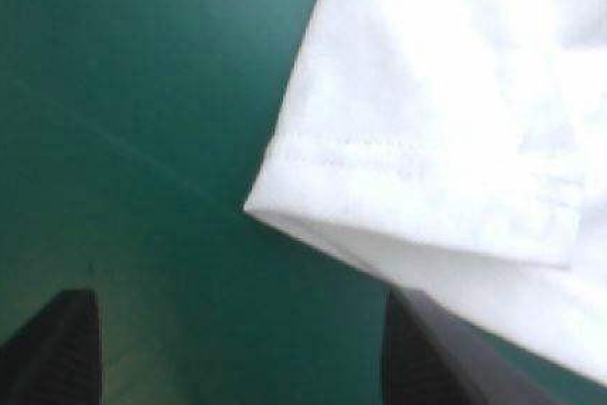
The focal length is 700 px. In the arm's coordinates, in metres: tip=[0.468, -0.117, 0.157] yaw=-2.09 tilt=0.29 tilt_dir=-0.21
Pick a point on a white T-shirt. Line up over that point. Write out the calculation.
White T-shirt: at (486, 143)
Going straight down, the gripper lands at: (268, 245)
Error right in the picture ~ 0.057 m
Error up in the picture ~ 0.028 m
Picture right, in the arm's axes = (cos(yaw), sin(yaw)) = (cos(-2.09), sin(-2.09)) = (-0.496, -0.868)
Picture up, in the arm's axes = (-sin(yaw), cos(yaw)) = (0.868, -0.496)
Move = error right * picture right + error up * picture up = 0.057 * (-0.496, -0.868) + 0.028 * (0.868, -0.496) = (-0.004, -0.063) m
Target = tip + move = (0.468, -0.117) + (-0.004, -0.063) = (0.464, -0.180) m
Distance to move = sqrt((-0.004)**2 + (-0.063)**2) = 0.063 m
Lined up to begin with (within 0.02 m)? 0.063 >= 0.02, so no
